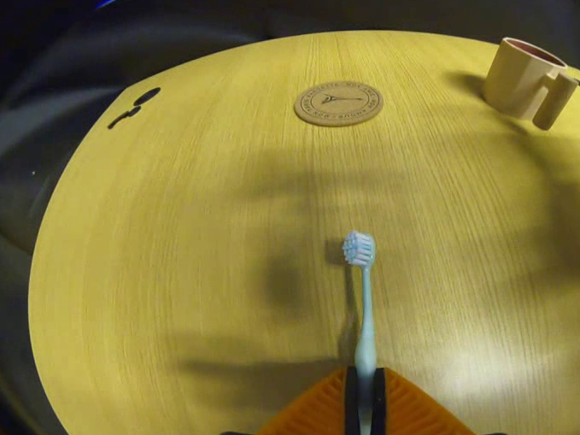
How far into the scene is the spot at pixel (525,75), counting from the camera?
a. 16.1 centimetres b. 32.3 centimetres c. 64.7 centimetres d. 129.7 centimetres
Answer: a
closest to cam between the spot at pixel (341,167) and the spot at pixel (456,250)?
a. the spot at pixel (341,167) b. the spot at pixel (456,250)
Answer: b
Checking: how far is the toothbrush near (366,348) from the spot at pixel (456,250)?
a. 9.6 centimetres b. 15.6 centimetres
Answer: a
whats closer to the camera the toothbrush near (366,348) or the spot at pixel (278,206)
a. the toothbrush near (366,348) b. the spot at pixel (278,206)
Answer: a
Give me the range from the camera to the spot at pixel (203,126).
a. 54.2 centimetres b. 27.9 centimetres
Answer: b
Say how far the spot at pixel (442,420) is from the spot at pixel (525,75).
a. 57.6 centimetres b. 18.2 centimetres c. 32.4 centimetres d. 10.2 centimetres
Answer: c
